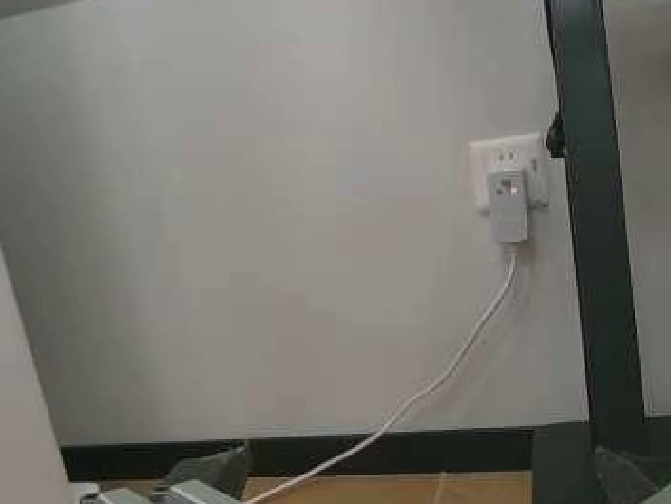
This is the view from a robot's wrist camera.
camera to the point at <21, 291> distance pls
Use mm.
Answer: 1152 millimetres
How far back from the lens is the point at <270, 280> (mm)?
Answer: 1024 millimetres
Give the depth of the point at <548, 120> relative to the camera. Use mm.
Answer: 869 millimetres
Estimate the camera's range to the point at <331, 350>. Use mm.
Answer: 1020 millimetres
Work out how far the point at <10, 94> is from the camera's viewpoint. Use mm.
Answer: 1077 millimetres
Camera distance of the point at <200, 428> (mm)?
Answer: 1114 millimetres
